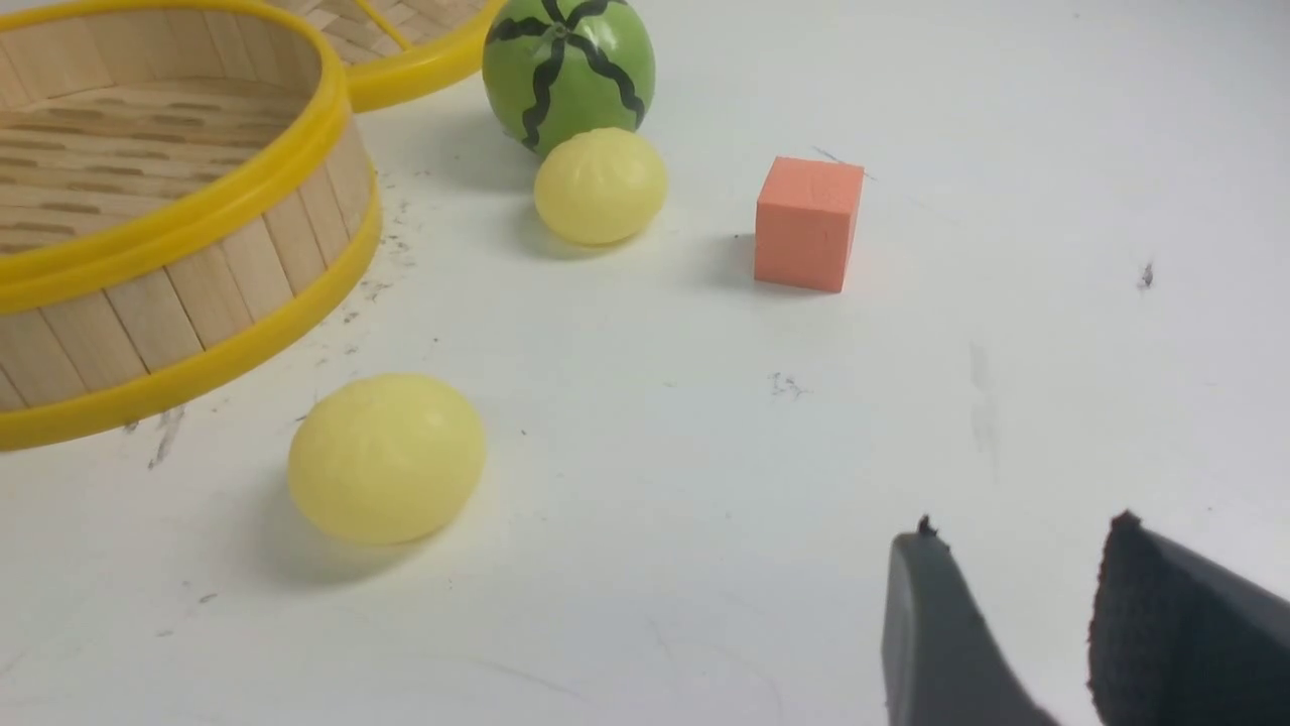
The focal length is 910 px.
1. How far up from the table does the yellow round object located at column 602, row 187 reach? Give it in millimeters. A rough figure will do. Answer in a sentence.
It stands 39 mm high.
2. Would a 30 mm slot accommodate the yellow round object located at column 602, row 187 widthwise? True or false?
false
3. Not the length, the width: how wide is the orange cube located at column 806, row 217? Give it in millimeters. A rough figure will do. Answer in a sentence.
I'd put it at 34 mm.
